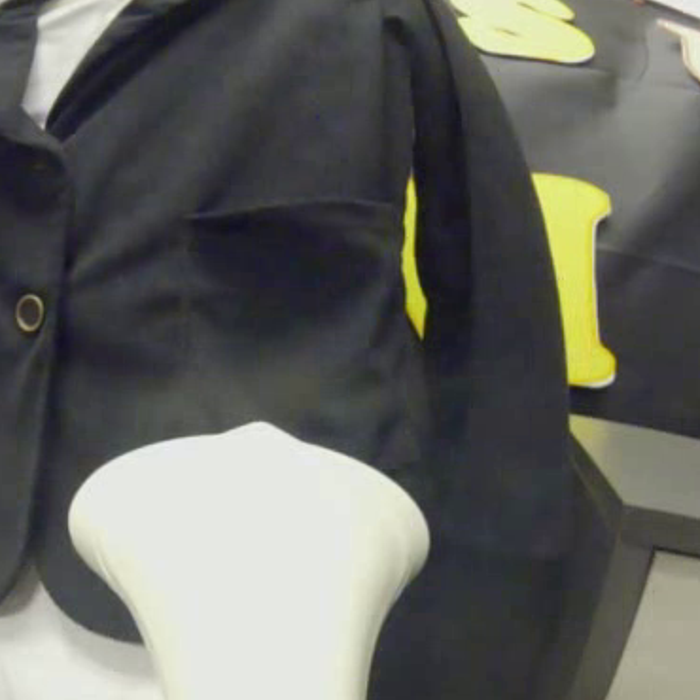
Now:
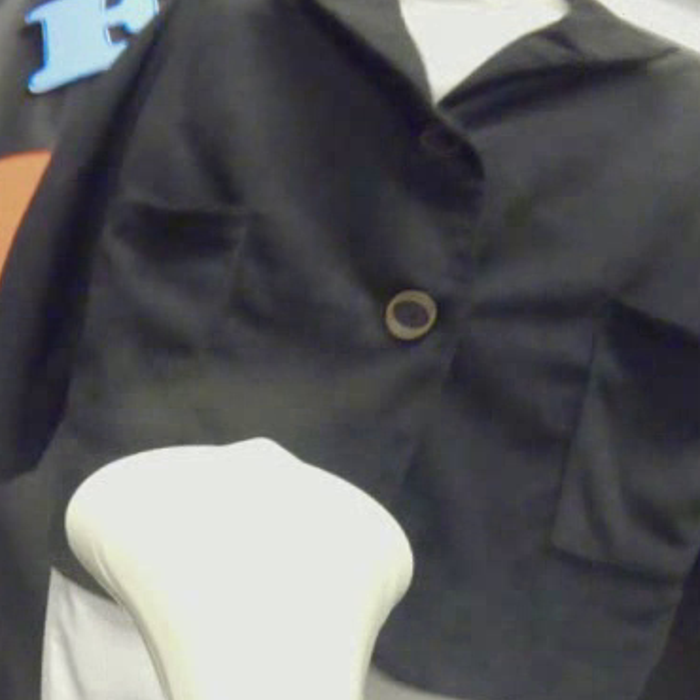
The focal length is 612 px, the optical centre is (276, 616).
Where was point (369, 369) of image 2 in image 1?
[16, 367]
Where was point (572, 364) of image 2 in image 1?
[164, 294]
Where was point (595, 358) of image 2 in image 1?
[183, 280]
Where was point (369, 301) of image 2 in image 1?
[7, 313]
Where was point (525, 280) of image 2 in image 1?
[110, 243]
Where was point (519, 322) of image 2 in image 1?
[109, 281]
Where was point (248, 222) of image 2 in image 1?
out of view
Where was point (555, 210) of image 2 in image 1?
[133, 169]
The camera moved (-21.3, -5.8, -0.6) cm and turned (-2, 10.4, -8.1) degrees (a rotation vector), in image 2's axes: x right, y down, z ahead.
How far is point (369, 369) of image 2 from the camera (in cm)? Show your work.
Match in image 1: (16, 367)
Lens distortion: too large to triangulate
Depth by eye: about 25.5 cm
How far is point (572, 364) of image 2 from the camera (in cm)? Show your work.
Match in image 1: (164, 294)
Lens distortion: too large to triangulate
Depth by eye: about 24.1 cm
